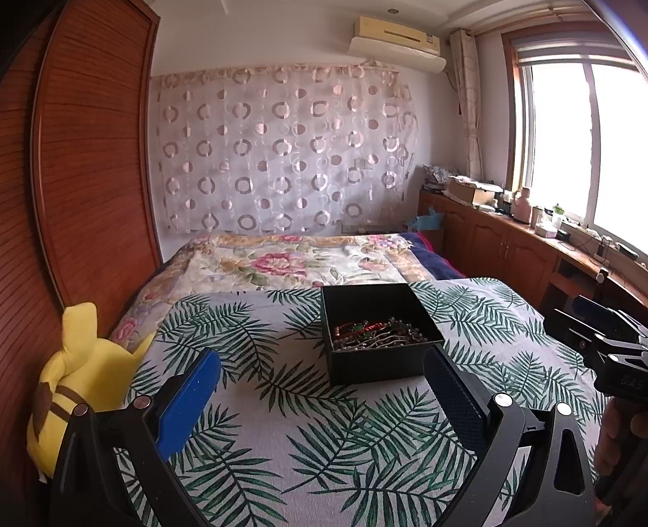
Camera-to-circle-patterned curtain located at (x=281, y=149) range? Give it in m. 1.90 m
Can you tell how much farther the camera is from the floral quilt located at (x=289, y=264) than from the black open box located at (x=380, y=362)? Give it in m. 0.96 m
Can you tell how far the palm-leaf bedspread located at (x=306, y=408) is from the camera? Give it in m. 0.23 m
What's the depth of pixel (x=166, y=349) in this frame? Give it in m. 0.29 m
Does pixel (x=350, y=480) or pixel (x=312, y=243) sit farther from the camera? Pixel (x=312, y=243)
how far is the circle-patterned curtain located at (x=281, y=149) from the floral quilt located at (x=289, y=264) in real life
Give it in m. 1.18 m
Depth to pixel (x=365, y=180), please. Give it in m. 2.11 m
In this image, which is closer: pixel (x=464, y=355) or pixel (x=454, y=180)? Pixel (x=464, y=355)
